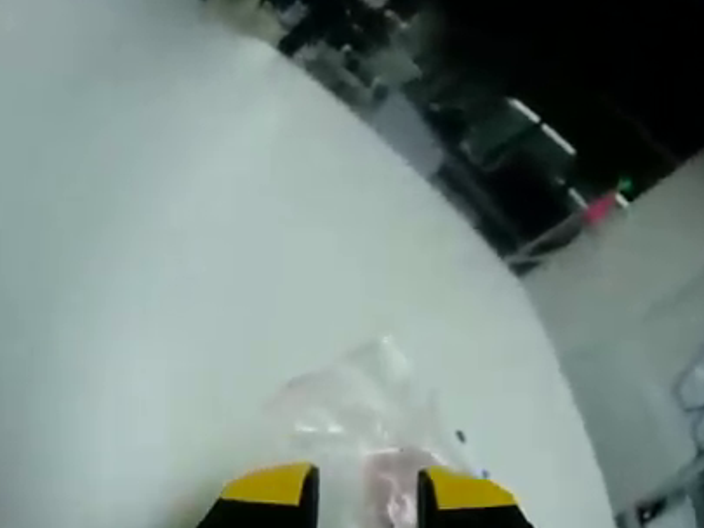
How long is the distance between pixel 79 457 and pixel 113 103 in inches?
7.83

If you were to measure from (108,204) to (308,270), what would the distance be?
127 mm

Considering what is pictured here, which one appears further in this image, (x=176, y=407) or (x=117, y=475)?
(x=176, y=407)

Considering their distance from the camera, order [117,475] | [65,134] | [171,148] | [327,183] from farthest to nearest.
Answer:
[327,183] > [171,148] > [65,134] > [117,475]

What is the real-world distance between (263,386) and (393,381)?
99mm

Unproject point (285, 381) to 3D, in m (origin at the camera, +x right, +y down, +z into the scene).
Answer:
(-0.030, 0.053, 0.158)

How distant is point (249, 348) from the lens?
155 millimetres

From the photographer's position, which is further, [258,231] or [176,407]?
[258,231]

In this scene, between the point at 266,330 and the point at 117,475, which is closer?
the point at 117,475

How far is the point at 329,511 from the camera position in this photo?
0.410ft

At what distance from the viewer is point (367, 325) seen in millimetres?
238

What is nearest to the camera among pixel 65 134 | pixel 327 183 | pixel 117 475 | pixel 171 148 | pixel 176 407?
pixel 117 475

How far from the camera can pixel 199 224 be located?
0.177 meters

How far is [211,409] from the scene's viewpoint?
0.121 m

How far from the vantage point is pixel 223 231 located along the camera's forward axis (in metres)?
0.189

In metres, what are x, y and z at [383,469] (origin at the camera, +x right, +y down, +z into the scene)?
(0.016, 0.104, 0.163)

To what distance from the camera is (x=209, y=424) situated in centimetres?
11.6

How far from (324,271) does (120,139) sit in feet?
0.501

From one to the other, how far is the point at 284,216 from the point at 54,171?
0.152 m

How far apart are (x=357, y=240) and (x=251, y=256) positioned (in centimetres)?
13.0

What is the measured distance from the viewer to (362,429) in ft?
0.565

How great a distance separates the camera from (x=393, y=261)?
339 millimetres

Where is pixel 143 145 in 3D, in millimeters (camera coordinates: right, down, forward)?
(-119, -71, 178)
